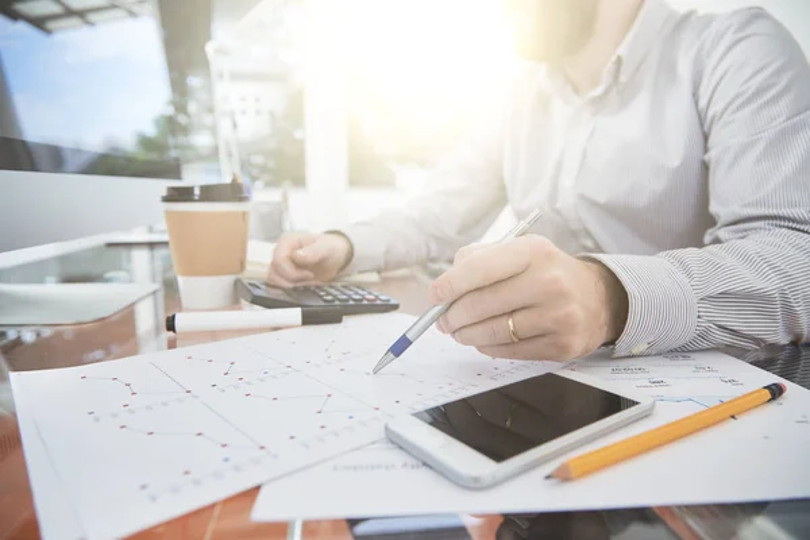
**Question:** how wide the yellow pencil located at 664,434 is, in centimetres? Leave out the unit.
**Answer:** 0.8

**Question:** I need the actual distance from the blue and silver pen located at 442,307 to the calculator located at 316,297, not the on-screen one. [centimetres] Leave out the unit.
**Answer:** 18.6

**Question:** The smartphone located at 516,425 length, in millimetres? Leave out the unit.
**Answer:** 124

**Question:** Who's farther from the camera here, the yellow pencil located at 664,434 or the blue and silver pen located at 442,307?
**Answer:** blue and silver pen

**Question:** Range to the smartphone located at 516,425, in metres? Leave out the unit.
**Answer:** 0.278

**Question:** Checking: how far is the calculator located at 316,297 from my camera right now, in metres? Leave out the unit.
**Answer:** 0.537

